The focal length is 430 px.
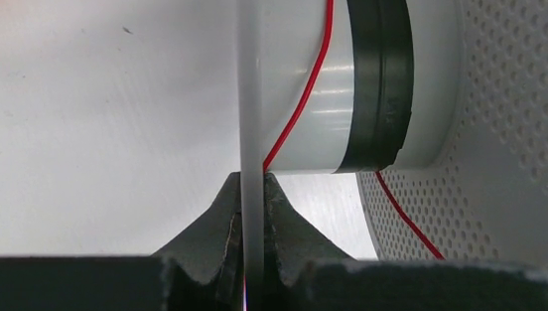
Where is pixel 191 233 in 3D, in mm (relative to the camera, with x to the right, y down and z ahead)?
(-18, 17, 90)

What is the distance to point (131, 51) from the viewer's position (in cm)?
29.3

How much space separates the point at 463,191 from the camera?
130mm

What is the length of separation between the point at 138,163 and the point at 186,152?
0.118 feet

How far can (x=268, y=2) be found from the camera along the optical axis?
130mm

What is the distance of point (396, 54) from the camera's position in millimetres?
132

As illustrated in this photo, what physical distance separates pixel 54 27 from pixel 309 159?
0.775 ft

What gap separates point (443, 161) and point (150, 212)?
23.6cm

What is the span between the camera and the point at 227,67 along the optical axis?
0.298 meters

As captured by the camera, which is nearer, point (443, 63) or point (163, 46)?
point (443, 63)

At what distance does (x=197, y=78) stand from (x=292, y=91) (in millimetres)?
182

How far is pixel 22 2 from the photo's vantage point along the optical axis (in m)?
0.283

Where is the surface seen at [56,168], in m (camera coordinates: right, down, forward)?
(-0.161, 0.010, 0.310)

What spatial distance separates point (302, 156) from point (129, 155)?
203 millimetres

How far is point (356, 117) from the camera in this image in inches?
5.39

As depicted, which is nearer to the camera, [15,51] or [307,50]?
[307,50]

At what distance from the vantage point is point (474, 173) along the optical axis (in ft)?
0.408

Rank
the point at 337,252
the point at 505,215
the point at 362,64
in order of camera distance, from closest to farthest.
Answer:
the point at 337,252, the point at 505,215, the point at 362,64

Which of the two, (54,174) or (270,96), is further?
(54,174)

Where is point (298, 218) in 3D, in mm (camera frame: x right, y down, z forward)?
(5, 15, 101)

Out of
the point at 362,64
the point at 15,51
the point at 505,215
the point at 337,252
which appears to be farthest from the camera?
the point at 15,51

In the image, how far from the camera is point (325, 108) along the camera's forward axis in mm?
135
